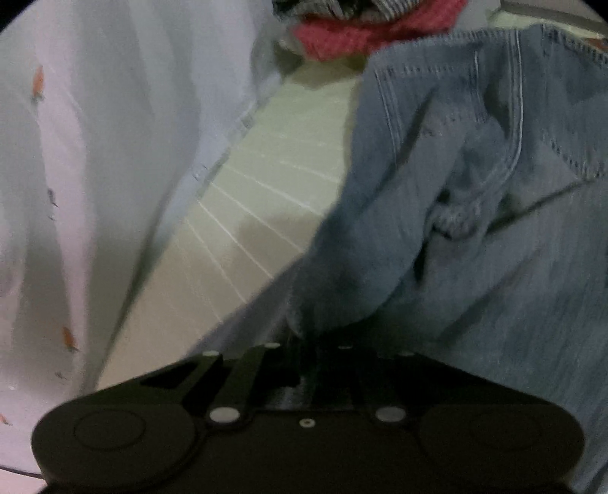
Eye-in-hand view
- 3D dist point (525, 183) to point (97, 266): 22 inches
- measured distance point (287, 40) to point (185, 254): 15 inches
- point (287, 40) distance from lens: 14 inches
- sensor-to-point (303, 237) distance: 11 inches
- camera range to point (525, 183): 6 inches
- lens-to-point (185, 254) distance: 16 inches
